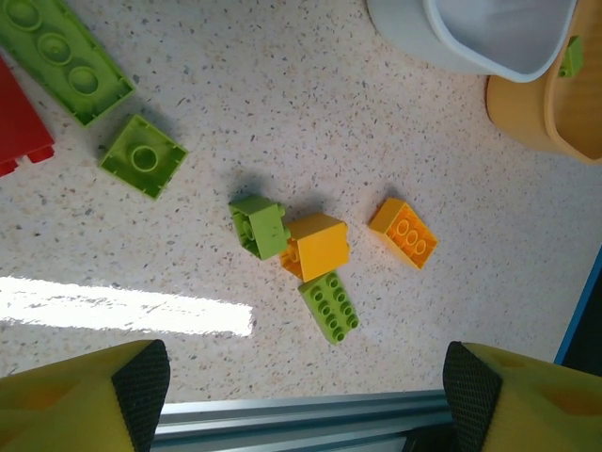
Operator: How far from the camera would you say the metal rail seen at (x=282, y=414) is? Reply in plain English.
Robot: The metal rail seen at (x=282, y=414) has a depth from the camera of 31.4 centimeters.
Operator: Compare the spot at pixel (x=115, y=318) with the long green brick seen at (x=61, y=56): which one is closer to the camera? Reply in plain English.
Robot: The spot at pixel (x=115, y=318) and the long green brick seen at (x=61, y=56) differ in depth, and the closer of them is the long green brick seen at (x=61, y=56).
Operator: Looking at this photo, what's the depth of the green square seen at (x=143, y=155)? Reply in plain English.
Robot: From the lens, the green square seen at (x=143, y=155) is about 18.4 centimeters away.
Operator: Could you estimate how far the spot at pixel (x=259, y=238) is from the camera? Reply in plain English.
Robot: Along the camera's viewing axis, the spot at pixel (x=259, y=238) is 21.7 centimeters out.
Operator: Please report the distance between the lens and the spot at pixel (x=353, y=73). Reply in plain English.
Robot: From the lens, the spot at pixel (x=353, y=73) is about 26.1 centimeters away.
